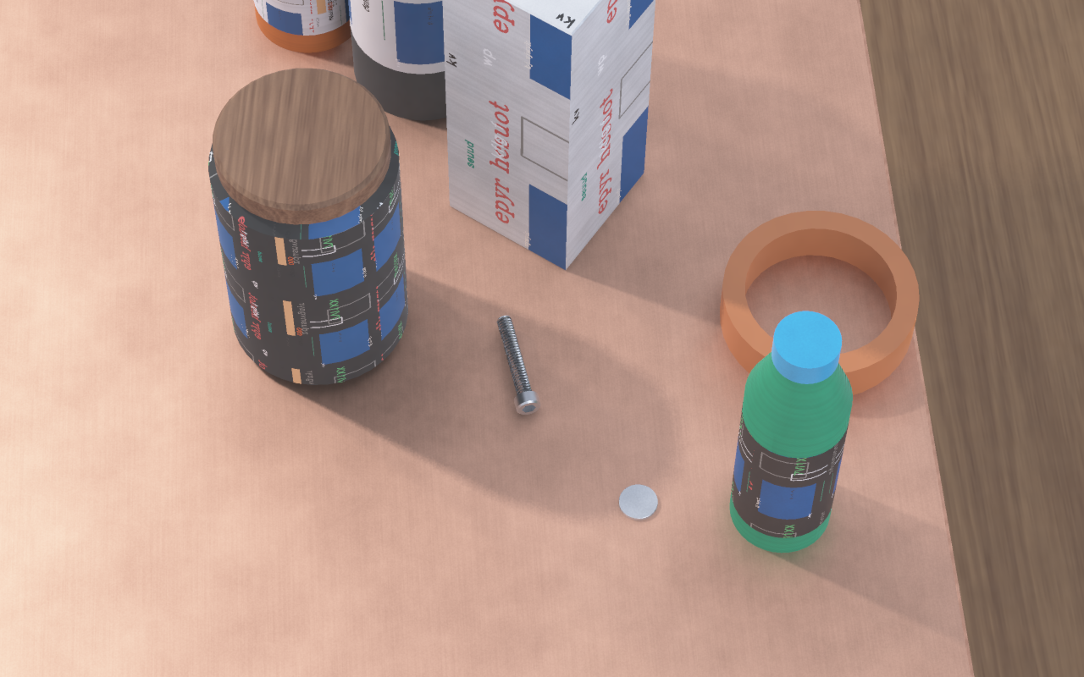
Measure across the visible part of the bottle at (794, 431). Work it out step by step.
Actual size: about 4.8 cm
Edges: (740, 421), (845, 441)
Size in the image = sqrt((845 - 740)^2 + (441 - 421)^2) = 107 px
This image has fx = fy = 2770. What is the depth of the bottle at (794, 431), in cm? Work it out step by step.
Distance from the camera = focal length * actual size / size in the image = 2770 * 4.8 / 107 = 124.3 cm
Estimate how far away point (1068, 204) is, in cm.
257.3
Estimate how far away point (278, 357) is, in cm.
136.0
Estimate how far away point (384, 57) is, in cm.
143.3
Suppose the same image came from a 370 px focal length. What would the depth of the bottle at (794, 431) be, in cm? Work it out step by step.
Distance from the camera = focal length * actual size / size in the image = 370 * 4.8 / 107 = 16.6 cm
